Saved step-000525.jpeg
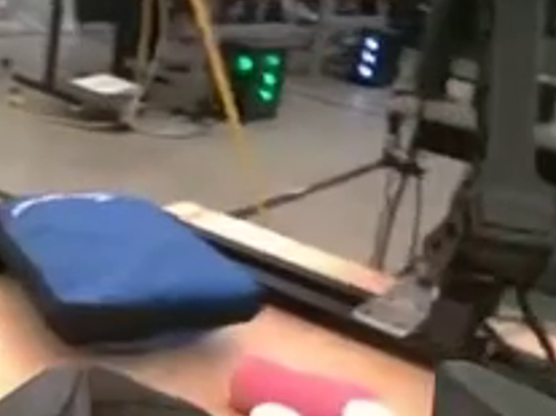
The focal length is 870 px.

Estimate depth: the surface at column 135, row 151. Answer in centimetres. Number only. 434
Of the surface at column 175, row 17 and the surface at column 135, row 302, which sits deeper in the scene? surface at column 175, row 17
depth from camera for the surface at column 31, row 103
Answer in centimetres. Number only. 484
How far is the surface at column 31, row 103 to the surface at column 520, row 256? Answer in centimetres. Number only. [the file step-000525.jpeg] 446
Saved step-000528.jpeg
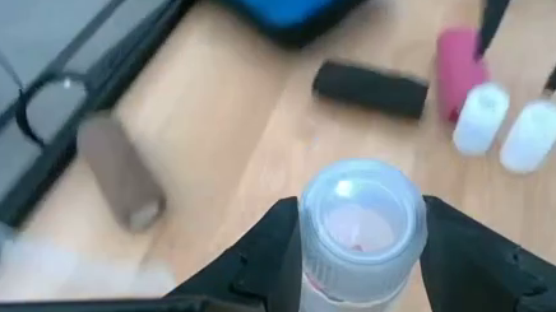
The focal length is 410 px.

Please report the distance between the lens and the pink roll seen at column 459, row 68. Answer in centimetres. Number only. 36
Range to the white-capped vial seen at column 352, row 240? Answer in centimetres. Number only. 10
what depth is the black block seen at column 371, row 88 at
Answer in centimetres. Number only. 37
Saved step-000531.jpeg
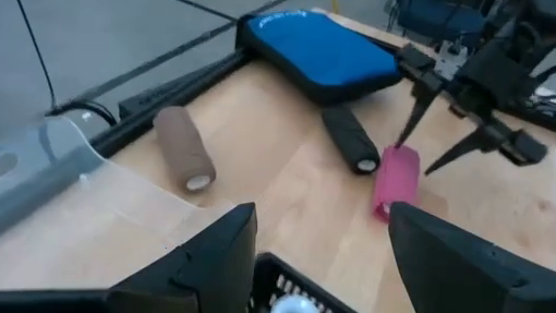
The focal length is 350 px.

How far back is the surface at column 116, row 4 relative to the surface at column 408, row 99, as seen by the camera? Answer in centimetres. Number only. 211
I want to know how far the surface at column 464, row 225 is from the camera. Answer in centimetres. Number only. 38
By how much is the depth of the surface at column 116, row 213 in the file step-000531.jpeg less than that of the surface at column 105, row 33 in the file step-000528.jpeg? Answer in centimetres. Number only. 162
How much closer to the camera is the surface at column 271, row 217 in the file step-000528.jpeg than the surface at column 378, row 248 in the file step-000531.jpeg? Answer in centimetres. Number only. 25
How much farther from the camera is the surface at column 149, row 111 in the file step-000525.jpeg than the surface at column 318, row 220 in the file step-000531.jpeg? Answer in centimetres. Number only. 469
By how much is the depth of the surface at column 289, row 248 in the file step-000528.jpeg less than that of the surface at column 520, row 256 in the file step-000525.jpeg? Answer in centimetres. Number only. 65
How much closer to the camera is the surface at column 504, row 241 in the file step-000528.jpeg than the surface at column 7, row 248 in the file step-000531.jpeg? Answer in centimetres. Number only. 21
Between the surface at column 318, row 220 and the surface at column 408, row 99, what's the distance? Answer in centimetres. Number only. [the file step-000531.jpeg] 31
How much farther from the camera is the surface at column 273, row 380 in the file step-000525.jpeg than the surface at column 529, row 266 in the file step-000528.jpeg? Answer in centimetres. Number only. 57
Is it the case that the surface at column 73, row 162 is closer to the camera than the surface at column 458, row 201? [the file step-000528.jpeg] no
